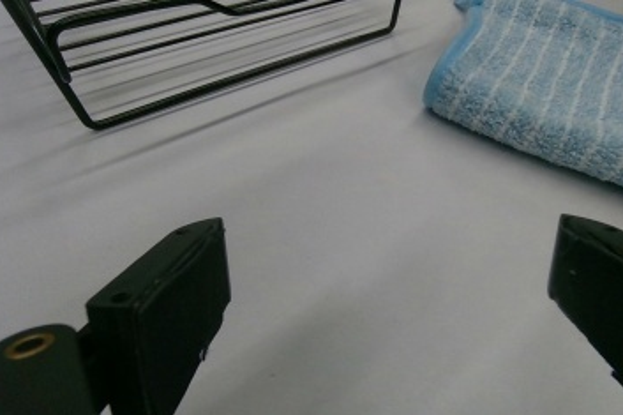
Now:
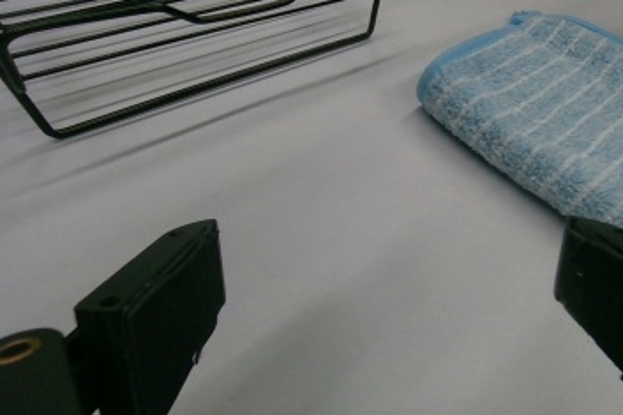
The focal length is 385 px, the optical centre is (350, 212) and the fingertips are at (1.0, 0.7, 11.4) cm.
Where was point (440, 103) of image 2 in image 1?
[457, 103]
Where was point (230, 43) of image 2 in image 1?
[259, 37]
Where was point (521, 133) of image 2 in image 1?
[543, 114]
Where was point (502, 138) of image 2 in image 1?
[532, 123]
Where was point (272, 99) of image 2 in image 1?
[298, 92]
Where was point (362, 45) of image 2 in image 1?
[384, 39]
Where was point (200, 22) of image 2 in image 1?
[235, 14]
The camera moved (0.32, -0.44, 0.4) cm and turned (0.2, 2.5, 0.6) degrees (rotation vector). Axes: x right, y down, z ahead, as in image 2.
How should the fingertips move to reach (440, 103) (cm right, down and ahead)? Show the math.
Same point in image 1: (457, 103)
Lens distortion: small
With the camera's turn undone = (457, 103) rotated by (-0.2, -2.5, -0.6) degrees = (438, 105)
Shift in x = 438 - 440 = -2 px, too small to triangulate
Depth by eye ~ 20.2 cm
Right of the camera = (x - centre x) * depth / focal length = (440 - 350) * 20.2 / 385 = 4.7 cm
Down from the camera = (y - centre y) * depth / focal length = (103 - 212) * 20.2 / 385 = -5.7 cm
Offset = (right, down, depth) - fingertips = (4.7, -5.7, 20.2) - (1.0, 0.7, 11.4) = (3.7, -6.4, 8.8) cm
Would the fingertips close on that exact spot? no
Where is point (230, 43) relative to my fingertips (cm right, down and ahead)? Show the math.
Same point in image 1: (259, 37)
Lens distortion: small
With the camera's turn undone = (259, 37) rotated by (-0.2, -2.5, -0.6) degrees = (239, 38)
Shift in x = 239 - 230 = 9 px, too small to triangulate
Depth by eye ~ 24.7 cm
Right of the camera = (x - centre x) * depth / focal length = (230 - 350) * 24.7 / 385 = -7.7 cm
Down from the camera = (y - centre y) * depth / focal length = (43 - 212) * 24.7 / 385 = -10.8 cm
Offset = (right, down, depth) - fingertips = (-7.7, -10.8, 24.7) - (1.0, 0.7, 11.4) = (-8.7, -11.5, 13.3) cm
Would the fingertips close on that exact spot? no
